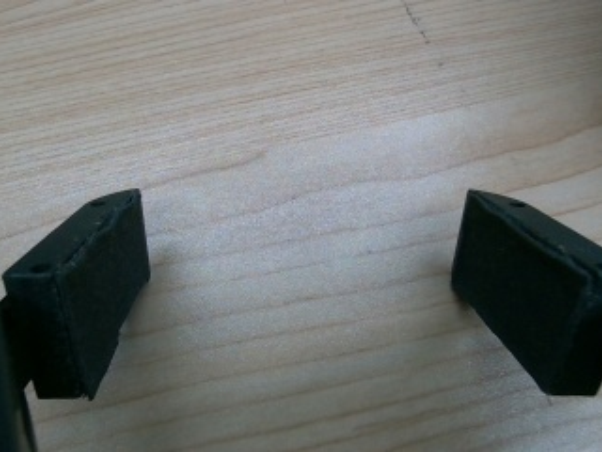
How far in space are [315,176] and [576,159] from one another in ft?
0.248

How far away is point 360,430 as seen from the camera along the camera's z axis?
0.087 m

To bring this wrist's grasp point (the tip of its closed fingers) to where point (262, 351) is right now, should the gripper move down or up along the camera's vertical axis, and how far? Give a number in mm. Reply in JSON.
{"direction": "down", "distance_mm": 26}

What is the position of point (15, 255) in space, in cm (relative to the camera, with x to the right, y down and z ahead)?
(-7.2, 0.7, 9.7)

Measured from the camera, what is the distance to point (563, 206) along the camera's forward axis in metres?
0.114

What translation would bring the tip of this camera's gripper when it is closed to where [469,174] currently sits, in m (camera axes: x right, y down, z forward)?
(0.044, -0.016, 0.004)

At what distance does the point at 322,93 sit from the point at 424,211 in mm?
47

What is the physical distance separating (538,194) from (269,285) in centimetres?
7.8

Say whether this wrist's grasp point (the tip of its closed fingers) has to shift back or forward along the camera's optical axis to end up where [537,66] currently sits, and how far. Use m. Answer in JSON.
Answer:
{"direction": "forward", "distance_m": 0.024}

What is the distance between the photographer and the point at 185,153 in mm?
113

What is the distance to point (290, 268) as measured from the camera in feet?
0.332

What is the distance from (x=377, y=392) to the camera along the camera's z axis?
9.1cm

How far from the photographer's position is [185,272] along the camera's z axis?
3.90 inches

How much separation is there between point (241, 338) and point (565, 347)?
6.2 cm

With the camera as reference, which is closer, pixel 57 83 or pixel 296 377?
pixel 296 377

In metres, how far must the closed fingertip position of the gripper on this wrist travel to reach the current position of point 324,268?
0.014

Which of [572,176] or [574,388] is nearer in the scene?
[574,388]

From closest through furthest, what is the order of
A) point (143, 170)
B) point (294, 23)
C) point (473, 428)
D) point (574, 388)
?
1. point (574, 388)
2. point (473, 428)
3. point (143, 170)
4. point (294, 23)

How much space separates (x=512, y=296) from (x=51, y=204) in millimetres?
109

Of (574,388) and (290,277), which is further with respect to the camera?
(290,277)

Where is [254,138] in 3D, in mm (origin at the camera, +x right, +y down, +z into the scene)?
(-13, -25, 117)

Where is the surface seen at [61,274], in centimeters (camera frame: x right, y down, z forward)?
(-3.3, 0.7, 5.4)

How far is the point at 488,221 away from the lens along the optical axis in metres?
0.080

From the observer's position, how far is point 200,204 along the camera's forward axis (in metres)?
0.107

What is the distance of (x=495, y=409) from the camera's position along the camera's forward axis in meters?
0.091

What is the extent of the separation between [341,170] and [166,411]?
0.074m

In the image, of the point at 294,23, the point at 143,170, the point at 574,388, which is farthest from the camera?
the point at 294,23
